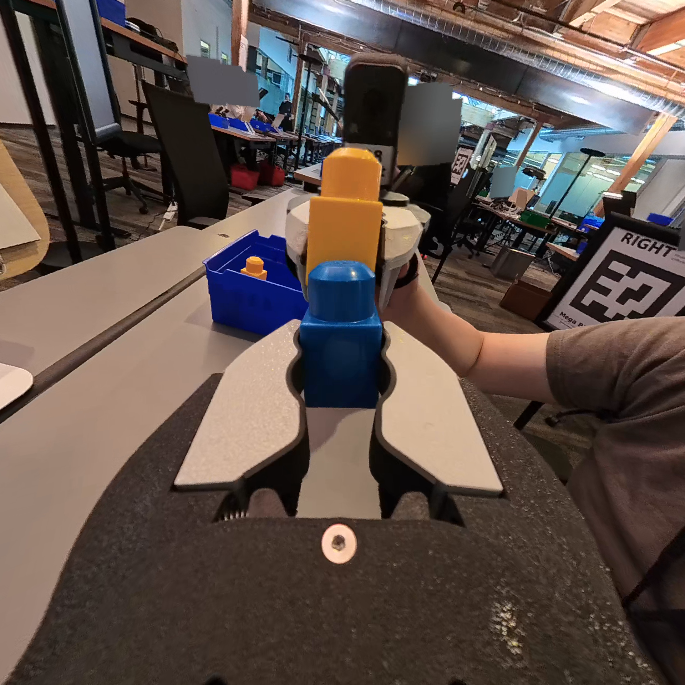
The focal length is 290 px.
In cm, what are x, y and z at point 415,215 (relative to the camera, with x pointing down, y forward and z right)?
(-8.3, 18.8, 4.8)

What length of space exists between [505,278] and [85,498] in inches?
188.44

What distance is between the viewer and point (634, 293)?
64.2cm

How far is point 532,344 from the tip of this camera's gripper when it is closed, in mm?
368

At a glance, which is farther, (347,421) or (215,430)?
(347,421)

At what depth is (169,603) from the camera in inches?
1.67

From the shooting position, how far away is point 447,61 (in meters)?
4.572

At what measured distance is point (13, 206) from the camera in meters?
0.246

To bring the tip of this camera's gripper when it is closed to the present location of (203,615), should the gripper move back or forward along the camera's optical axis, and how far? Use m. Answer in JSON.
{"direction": "back", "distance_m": 0.103}

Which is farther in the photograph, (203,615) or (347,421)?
(347,421)

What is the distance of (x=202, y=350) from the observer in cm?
40.9

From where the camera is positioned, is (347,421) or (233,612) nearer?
(233,612)

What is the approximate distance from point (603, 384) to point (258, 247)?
0.595 m

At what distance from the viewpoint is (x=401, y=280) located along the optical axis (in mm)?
297

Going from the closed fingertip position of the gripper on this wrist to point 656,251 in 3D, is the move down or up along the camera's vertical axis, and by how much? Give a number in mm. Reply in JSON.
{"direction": "up", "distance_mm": 182}

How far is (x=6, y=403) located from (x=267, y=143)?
5.224m

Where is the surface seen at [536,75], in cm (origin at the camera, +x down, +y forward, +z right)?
(-421.1, 452.6, 305.4)

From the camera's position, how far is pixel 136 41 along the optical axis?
66.49 inches

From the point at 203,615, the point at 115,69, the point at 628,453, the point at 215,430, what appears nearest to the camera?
the point at 203,615

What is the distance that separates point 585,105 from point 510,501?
23.614 feet

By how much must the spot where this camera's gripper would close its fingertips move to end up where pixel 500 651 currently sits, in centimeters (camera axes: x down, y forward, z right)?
(5.0, -10.5, 2.2)

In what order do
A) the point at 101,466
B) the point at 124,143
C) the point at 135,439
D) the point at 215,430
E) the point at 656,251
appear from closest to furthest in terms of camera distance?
the point at 215,430, the point at 101,466, the point at 135,439, the point at 656,251, the point at 124,143

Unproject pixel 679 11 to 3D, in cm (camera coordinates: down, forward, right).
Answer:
(-412.8, 358.2, 420.4)

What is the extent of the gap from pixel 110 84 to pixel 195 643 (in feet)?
3.868

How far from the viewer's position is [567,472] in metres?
0.553

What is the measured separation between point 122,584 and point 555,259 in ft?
19.951

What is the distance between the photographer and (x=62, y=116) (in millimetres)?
1726
